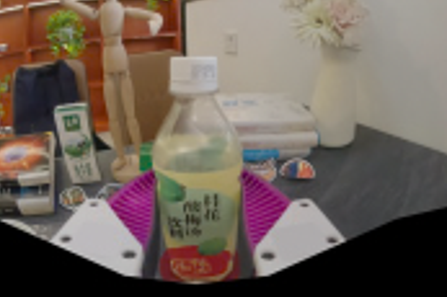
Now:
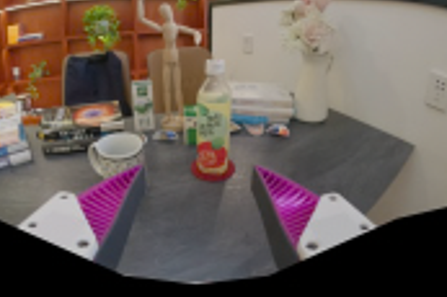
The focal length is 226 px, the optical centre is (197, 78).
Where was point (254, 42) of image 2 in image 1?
[240, 40]
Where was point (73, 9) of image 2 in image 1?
[37, 15]
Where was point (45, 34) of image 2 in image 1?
[9, 45]
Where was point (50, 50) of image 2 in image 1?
[13, 62]
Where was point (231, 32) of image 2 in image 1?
[209, 30]
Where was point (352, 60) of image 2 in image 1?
[380, 55]
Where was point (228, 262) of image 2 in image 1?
out of view
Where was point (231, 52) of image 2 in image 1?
[210, 55]
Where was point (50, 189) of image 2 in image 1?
out of view
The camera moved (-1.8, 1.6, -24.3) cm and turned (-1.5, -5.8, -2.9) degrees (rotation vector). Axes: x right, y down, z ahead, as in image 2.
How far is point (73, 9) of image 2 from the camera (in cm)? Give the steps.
In image 1: (37, 15)
Lens distortion: too large to triangulate
Depth: about 217.3 cm
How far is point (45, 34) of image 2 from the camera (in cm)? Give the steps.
In image 1: (9, 45)
Lens distortion: too large to triangulate
Depth: about 212.2 cm
